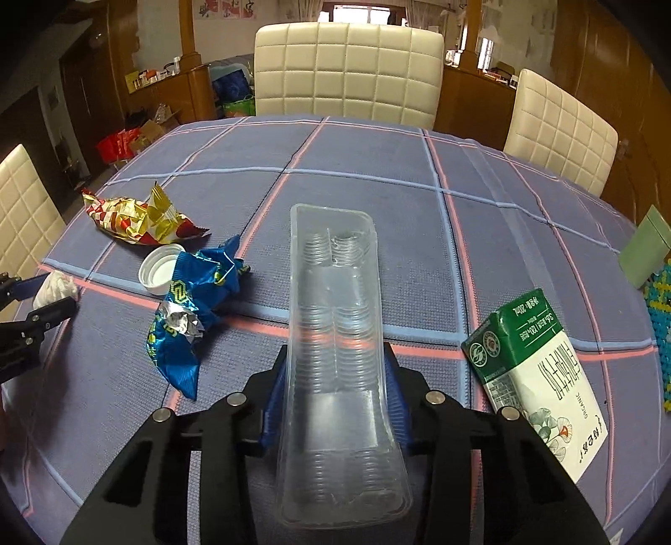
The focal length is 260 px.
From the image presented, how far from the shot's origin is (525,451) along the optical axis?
0.047 meters

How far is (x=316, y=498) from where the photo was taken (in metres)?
0.078

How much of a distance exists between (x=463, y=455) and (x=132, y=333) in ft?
0.607

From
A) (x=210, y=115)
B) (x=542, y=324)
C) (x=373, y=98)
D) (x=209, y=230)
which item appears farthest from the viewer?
(x=210, y=115)

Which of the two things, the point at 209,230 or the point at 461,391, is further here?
the point at 209,230

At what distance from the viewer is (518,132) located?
1.346 feet

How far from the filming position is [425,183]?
23.7 centimetres

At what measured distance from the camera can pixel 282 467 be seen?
0.090 metres

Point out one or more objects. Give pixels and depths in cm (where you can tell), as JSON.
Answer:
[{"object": "long clear plastic tray", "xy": [336, 336]}, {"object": "pale green box", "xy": [646, 252]}, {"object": "beaded mat", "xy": [663, 319]}, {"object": "green-and-white drink carton", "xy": [541, 377], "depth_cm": 8.1}]

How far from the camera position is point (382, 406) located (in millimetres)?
108

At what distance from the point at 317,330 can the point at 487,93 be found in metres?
1.899

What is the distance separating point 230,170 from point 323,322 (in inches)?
8.32

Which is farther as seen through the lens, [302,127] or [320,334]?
[302,127]

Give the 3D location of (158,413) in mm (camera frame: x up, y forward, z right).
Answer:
(-42, 62, -58)

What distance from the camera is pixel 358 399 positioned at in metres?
0.111

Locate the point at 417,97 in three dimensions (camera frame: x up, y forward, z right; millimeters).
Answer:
(377, 398, 163)

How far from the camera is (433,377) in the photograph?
12.3 centimetres

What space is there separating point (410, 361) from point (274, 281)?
3.67 inches
